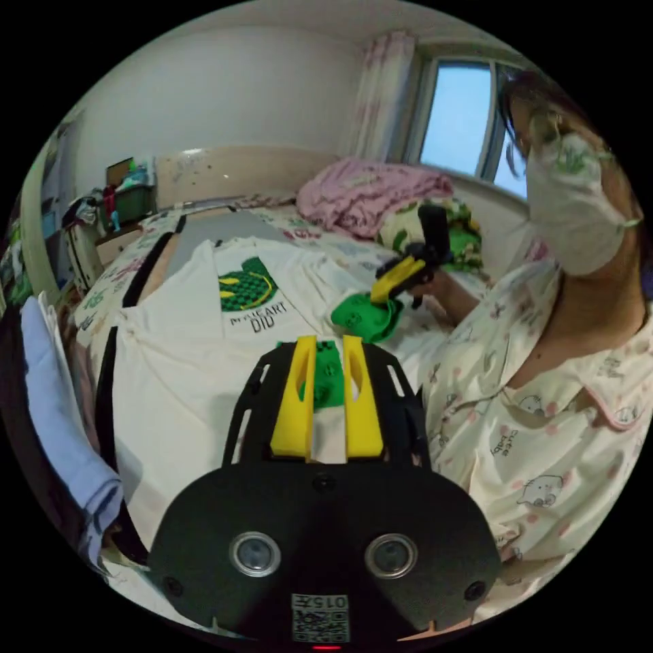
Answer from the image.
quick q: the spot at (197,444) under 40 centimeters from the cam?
Yes.
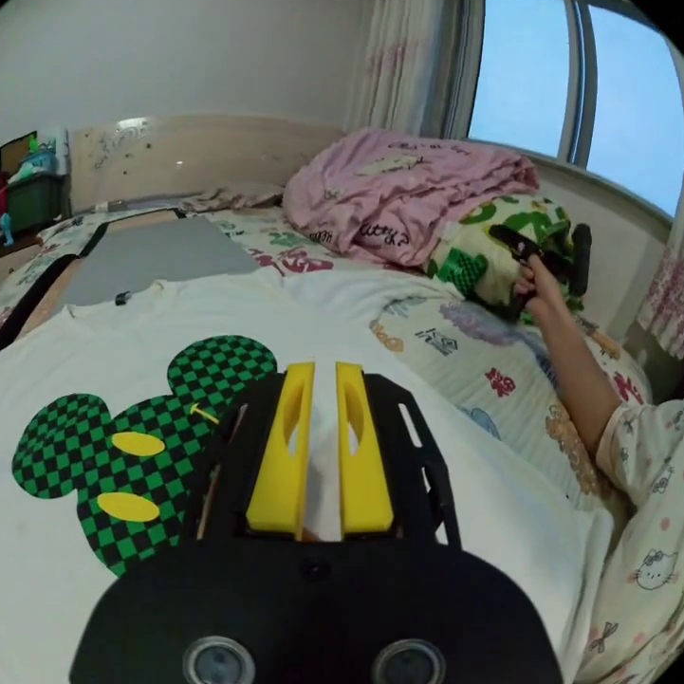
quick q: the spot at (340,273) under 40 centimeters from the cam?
No.
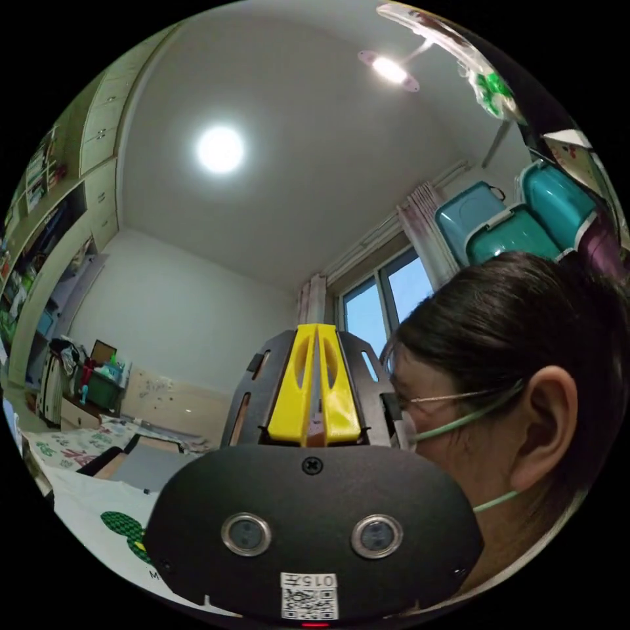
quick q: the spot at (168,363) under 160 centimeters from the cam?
No.
